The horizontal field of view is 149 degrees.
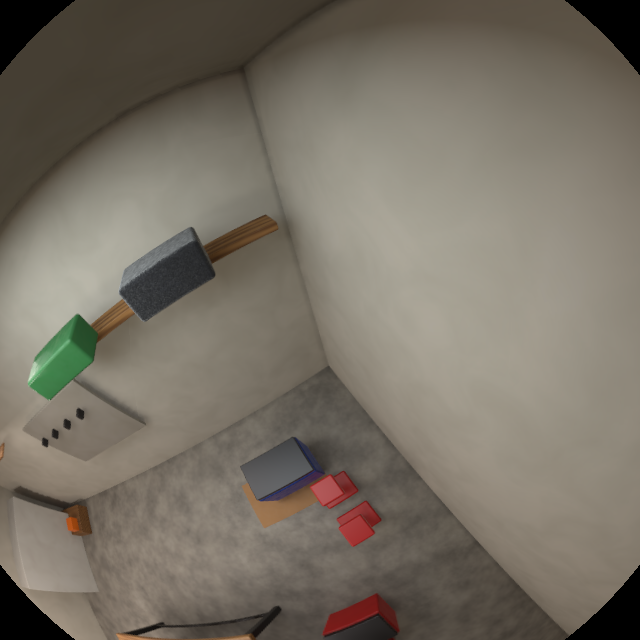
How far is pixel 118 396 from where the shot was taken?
150.5 cm

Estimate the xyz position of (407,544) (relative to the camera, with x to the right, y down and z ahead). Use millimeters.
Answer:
(838, 2151, 1508)

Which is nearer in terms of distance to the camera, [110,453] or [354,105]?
[354,105]

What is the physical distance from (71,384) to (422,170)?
2.36 m

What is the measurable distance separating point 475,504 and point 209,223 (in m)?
2.52

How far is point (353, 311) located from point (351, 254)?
16.39 inches

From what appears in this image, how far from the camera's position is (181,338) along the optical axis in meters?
1.60

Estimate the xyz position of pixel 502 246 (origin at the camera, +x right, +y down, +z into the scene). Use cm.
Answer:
(39.5, -15.9, 40.5)

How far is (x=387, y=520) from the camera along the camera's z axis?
1.73 metres

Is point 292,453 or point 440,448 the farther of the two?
point 292,453

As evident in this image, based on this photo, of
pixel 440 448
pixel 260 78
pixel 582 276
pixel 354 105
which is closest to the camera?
pixel 582 276

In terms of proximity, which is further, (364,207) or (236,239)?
(236,239)

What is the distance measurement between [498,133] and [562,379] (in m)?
0.56

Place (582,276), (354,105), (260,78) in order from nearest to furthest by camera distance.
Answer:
(582,276)
(354,105)
(260,78)

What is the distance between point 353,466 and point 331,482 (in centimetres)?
73.7

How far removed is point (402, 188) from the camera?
0.57 m

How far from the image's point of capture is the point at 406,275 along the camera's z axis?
782 mm

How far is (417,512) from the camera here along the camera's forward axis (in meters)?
1.71

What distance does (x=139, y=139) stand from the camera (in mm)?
725

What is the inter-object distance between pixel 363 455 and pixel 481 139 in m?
2.60

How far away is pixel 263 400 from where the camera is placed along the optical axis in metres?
2.70

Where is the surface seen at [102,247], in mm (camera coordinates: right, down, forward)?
(-1214, -405, 926)

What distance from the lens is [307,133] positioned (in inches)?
29.82
